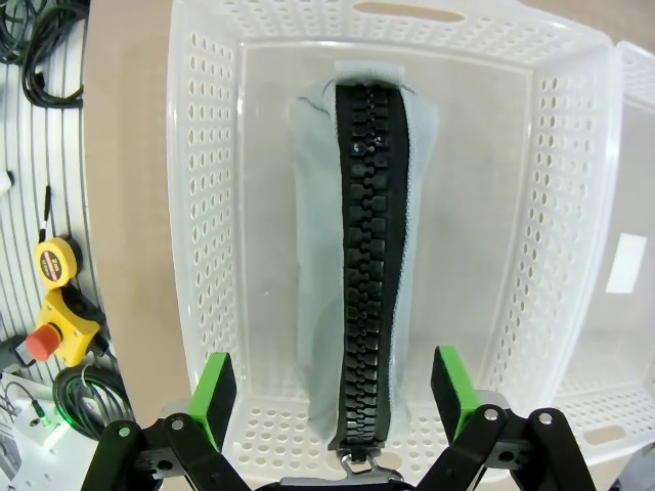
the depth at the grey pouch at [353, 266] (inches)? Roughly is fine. Approximately 6 in
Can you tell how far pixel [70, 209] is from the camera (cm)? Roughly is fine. Approximately 38 cm
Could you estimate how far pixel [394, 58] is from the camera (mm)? Approximately 201 mm
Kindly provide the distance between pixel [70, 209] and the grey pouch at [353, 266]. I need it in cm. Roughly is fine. Approximately 41 cm
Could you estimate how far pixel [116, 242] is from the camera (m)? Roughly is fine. Approximately 0.25 m
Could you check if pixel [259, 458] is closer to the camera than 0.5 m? Yep
